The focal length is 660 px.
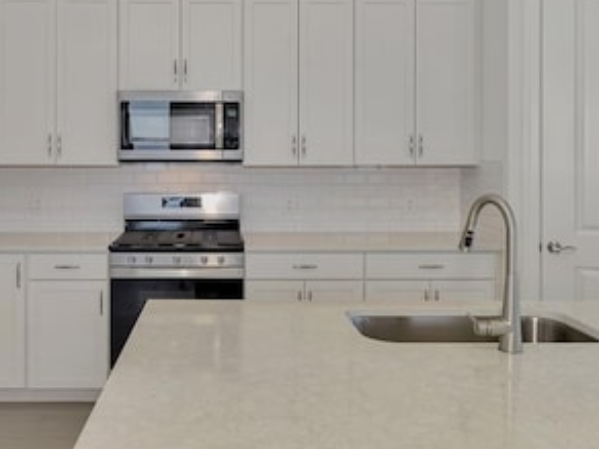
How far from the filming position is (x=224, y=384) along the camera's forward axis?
1366 millimetres

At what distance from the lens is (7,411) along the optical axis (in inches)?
138

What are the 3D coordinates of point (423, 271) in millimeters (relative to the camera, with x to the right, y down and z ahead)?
(648, 238, 3674)

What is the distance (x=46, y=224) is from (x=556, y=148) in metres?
2.91

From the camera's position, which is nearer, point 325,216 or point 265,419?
point 265,419

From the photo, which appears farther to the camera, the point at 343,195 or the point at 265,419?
the point at 343,195

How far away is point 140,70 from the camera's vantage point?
11.7 feet

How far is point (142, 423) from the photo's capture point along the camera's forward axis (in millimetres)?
1162

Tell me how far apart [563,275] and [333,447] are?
2.67m

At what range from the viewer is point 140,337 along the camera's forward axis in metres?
1.68

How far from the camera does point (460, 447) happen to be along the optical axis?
1.14 m

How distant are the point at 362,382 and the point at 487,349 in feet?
1.34

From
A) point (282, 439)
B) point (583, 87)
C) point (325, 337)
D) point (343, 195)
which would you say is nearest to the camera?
point (282, 439)

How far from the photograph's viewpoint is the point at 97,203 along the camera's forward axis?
3.95m

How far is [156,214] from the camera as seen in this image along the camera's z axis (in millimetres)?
3959

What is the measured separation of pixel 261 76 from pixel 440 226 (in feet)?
4.84

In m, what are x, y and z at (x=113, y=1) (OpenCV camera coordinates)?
(-1.05, -1.26, 3.50)

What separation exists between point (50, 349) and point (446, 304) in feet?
7.55

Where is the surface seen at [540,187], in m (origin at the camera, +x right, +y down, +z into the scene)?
(1.19, -0.20, 3.45)

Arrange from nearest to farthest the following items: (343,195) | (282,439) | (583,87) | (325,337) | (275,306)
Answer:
(282,439)
(325,337)
(275,306)
(583,87)
(343,195)

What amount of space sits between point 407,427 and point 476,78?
2.98m

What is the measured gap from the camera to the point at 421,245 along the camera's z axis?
3721 mm

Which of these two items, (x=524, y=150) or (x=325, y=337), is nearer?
(x=325, y=337)
